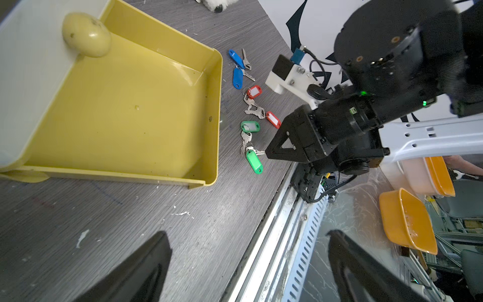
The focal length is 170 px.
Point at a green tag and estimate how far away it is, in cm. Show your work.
Position in the image: (252, 157)
Edges: (248, 150), (260, 173)
Size in the image = sqrt((260 - 248)^2 + (173 - 150)^2) = 26 px
Real size: about 5.0 cm
Depth = focal length * real size / size in the image = 170 * 5.0 / 26 = 32.7 cm
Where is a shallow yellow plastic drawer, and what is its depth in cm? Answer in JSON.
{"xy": [129, 125], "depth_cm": 22.4}
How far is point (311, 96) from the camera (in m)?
0.22
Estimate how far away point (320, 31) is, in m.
0.53
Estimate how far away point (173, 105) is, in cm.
26.7
